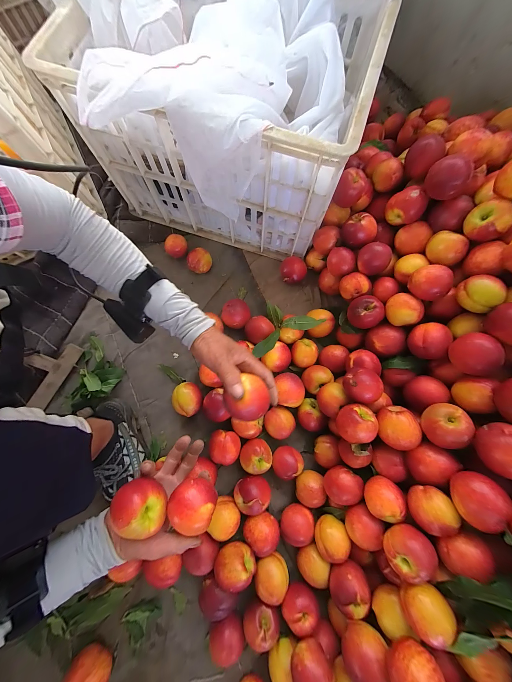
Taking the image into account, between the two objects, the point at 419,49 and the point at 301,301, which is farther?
the point at 419,49

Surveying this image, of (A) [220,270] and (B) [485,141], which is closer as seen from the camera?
(B) [485,141]

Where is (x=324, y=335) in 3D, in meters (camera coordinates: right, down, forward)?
(0.157, -0.014, 0.533)

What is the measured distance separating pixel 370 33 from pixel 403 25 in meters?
0.537

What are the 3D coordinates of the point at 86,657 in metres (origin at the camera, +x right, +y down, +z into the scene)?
(-0.274, 0.510, 0.376)

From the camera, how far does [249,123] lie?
0.320 m

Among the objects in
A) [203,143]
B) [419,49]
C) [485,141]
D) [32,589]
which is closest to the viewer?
[32,589]

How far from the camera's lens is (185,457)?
1.098 feet

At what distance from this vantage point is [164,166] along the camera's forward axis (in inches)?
18.09

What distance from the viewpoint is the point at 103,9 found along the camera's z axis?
1.165 ft

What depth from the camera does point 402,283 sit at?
46.0 cm

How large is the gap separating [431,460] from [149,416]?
1.713 ft

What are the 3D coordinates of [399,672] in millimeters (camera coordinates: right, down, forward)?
(170, 394, 277)

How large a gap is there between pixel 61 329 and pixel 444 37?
1288 millimetres

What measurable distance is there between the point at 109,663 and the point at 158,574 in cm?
16.1

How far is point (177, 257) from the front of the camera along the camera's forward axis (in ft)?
1.929

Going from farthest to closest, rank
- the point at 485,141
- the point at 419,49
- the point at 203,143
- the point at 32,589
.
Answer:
the point at 419,49 → the point at 485,141 → the point at 203,143 → the point at 32,589

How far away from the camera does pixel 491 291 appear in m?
0.360

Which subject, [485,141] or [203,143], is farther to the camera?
[485,141]

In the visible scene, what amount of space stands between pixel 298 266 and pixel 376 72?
31.7 centimetres

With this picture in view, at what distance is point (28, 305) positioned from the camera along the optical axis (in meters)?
0.540

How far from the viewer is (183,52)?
296 mm

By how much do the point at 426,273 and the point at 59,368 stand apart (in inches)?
29.40
